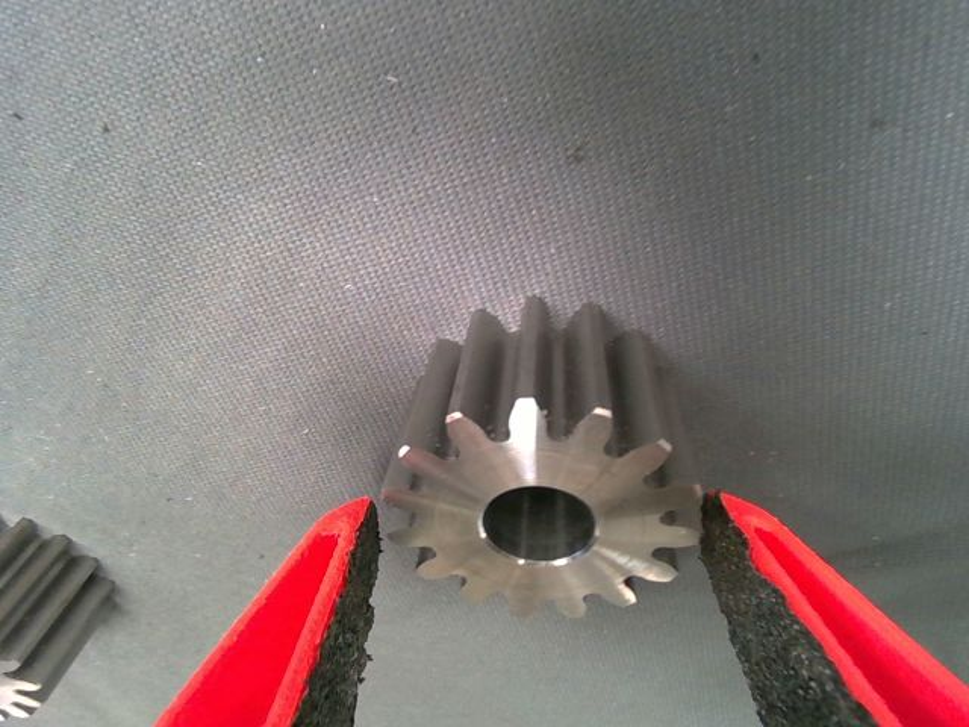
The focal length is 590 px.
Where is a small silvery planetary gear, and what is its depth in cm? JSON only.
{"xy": [539, 476], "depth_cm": 8.2}
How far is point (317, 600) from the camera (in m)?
0.077
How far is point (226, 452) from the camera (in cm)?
10.6
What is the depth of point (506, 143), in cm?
7.1
